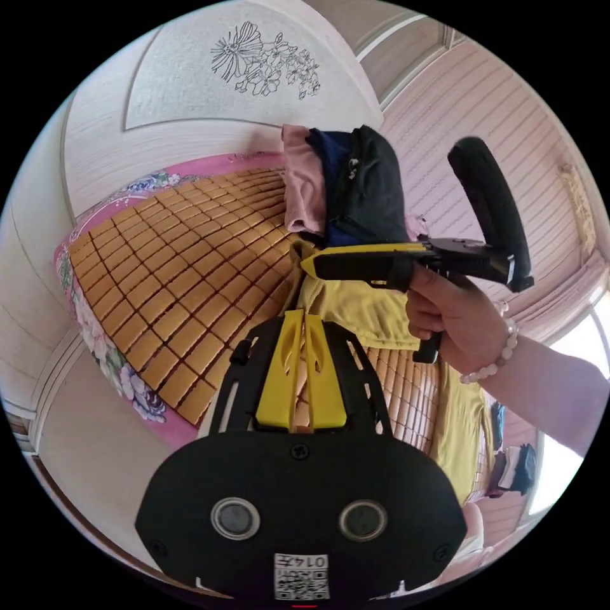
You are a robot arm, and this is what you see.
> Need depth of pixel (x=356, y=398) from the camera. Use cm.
6.8 centimetres
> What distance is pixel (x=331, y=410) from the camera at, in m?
0.064 metres
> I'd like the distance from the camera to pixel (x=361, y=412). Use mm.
63 millimetres
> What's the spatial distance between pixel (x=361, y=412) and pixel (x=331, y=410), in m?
0.012 metres
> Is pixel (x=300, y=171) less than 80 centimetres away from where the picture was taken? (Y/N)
Y
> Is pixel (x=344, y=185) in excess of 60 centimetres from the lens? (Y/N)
N
